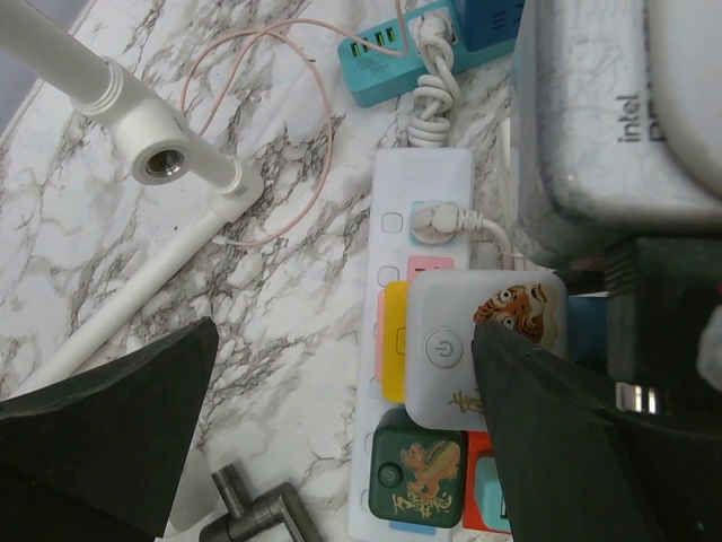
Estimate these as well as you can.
Comparing the long white power strip at (x=412, y=177) with the teal power strip at (x=377, y=78), which one lies closer to the fingertips of the gripper?
the long white power strip
Is the direct distance between the pink outlet at (x=426, y=260) and the gripper's fingertips at most 11cm?
nope
